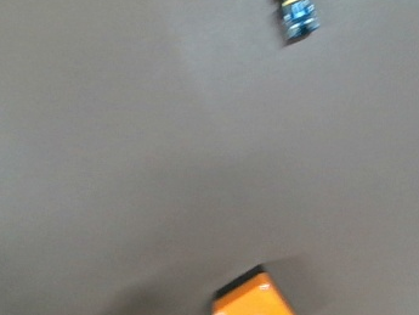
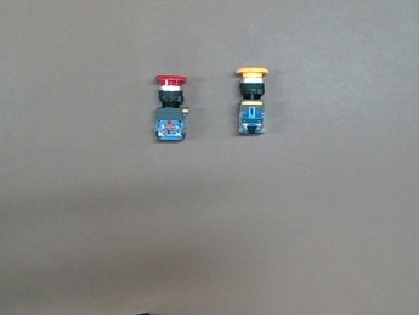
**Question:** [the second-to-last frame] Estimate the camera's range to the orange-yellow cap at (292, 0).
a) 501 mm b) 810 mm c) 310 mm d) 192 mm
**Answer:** a)

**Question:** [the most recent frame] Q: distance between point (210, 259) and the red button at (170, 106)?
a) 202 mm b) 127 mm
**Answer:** a)

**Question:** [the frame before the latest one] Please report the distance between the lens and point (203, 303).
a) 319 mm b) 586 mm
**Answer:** b)

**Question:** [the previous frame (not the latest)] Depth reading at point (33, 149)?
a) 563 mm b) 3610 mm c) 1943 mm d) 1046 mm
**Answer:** a)

